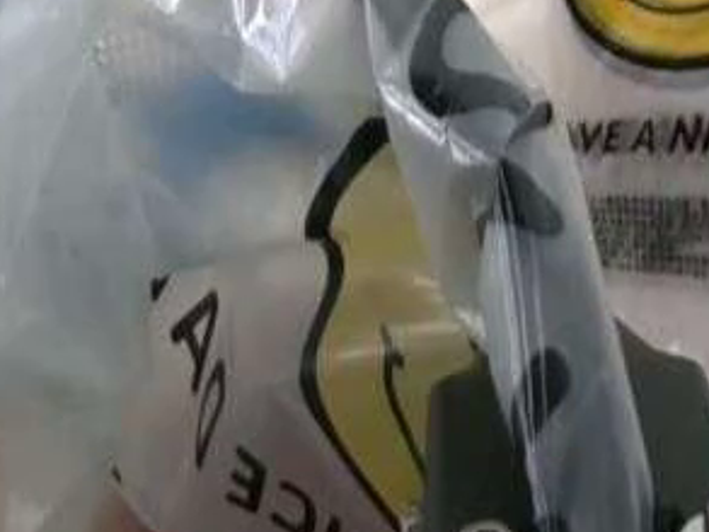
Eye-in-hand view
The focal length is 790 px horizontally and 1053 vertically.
Prompt: Need depth of the point at <129, 122> from the camera. Answer in a sentence.
Response: The camera is 15.0 cm from the point at <129, 122>.

Prompt: The point at <248, 165> to the point at <204, 223>, how far? Answer in a sentence.
Response: My estimate is 1.4 cm.

Prompt: Which is nearer to us in this shot, the point at <589, 68> or the point at <446, 105>? Answer in a sentence.
Response: The point at <446, 105> is closer to the camera.

Prompt: Depth estimate for the point at <204, 223>, please. Tell me briefly.
Response: 15.2 cm.

Prompt: At what distance from the camera does the point at <168, 351> appear? Answer in a sentence.
Response: The camera is 16.2 cm from the point at <168, 351>.

Prompt: For this image, determine the depth of the point at <117, 1>. Answer in a sentence.
Response: Its depth is about 14.4 cm.

Prompt: Let me know the depth of the point at <248, 165>. Tell me briefly.
Response: Close to 14.4 cm.

Prompt: Can you measure the point at <589, 68> to the point at <129, 122>? Tell me briefly.
Response: About 34.2 cm apart.

